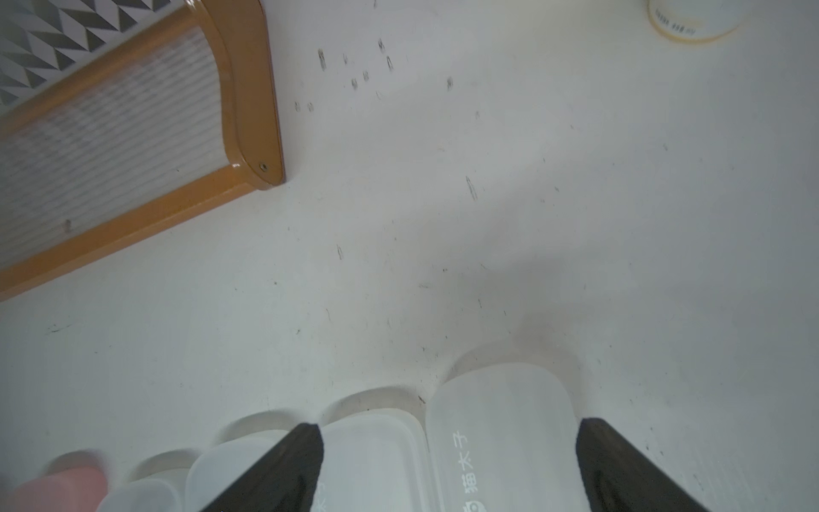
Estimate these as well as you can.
the outermost white case located at (500, 421) depth estimate = 155 mm.
the outermost white case located at (500, 421) left or right of hand = Right.
